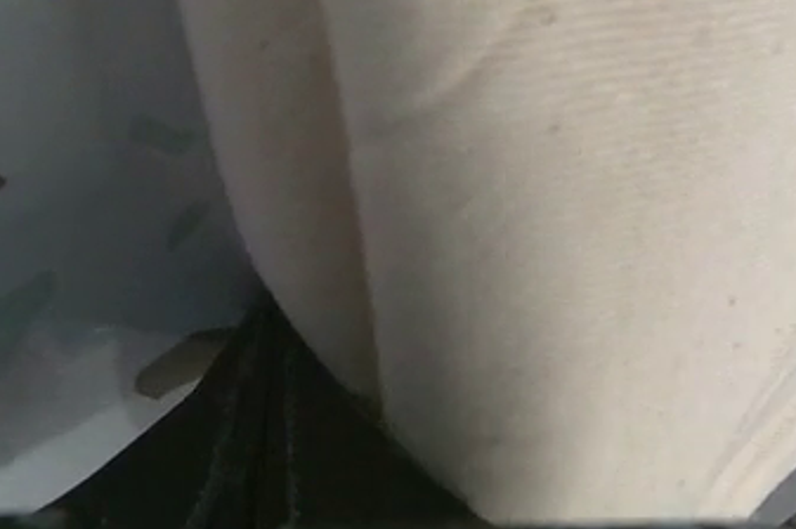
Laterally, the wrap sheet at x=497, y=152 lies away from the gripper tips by 1 inch to the right.
